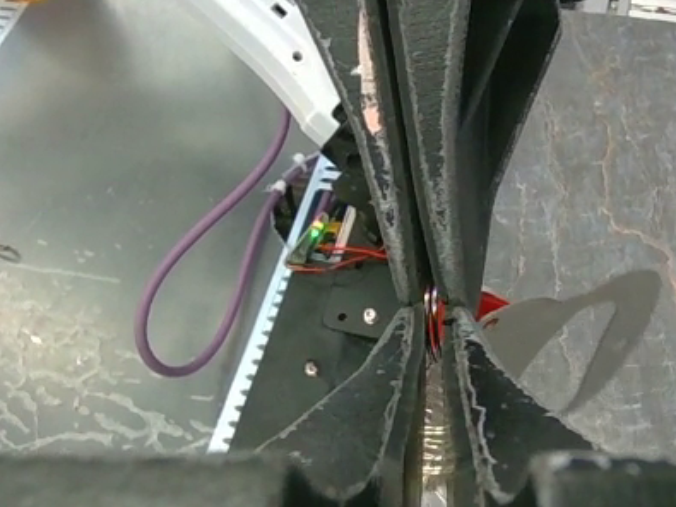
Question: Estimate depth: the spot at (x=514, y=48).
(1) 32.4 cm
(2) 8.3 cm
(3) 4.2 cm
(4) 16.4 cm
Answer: 4

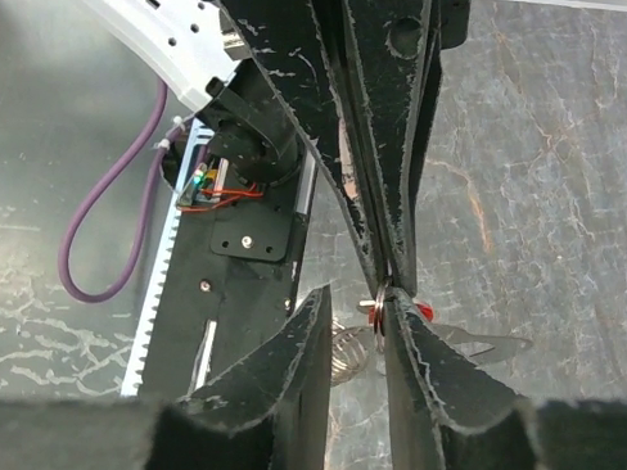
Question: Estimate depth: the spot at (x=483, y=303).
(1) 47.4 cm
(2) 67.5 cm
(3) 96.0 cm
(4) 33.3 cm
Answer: 1

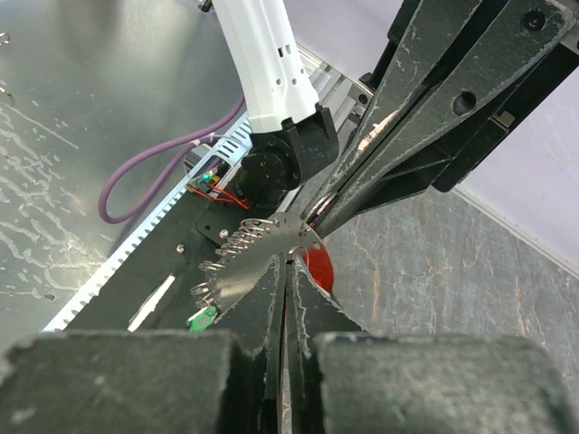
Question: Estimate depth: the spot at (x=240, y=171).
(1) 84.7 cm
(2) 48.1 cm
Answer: 2

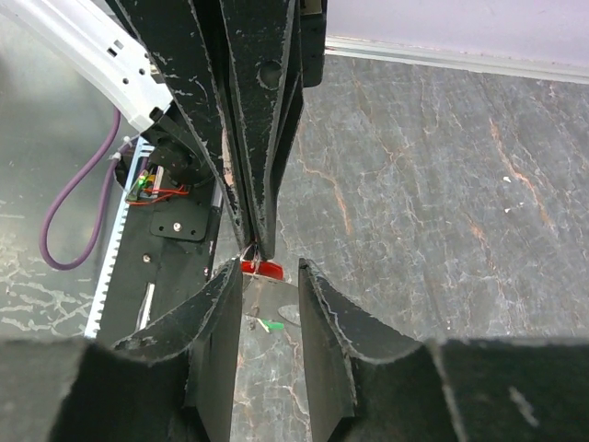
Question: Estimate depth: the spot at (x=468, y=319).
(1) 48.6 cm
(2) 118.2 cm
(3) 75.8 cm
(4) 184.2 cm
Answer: 1

